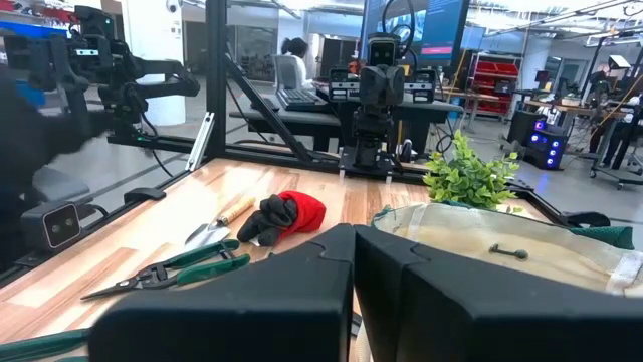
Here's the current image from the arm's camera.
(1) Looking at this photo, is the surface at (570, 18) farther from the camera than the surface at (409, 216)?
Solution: Yes
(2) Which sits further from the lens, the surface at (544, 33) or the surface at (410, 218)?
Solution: The surface at (544, 33)
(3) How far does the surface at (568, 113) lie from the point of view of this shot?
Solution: Roughly 4.57 m
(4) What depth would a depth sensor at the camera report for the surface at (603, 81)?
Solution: Roughly 4.18 m
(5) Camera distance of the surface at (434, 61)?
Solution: Roughly 0.98 m
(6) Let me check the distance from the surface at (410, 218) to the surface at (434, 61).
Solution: Roughly 0.87 m
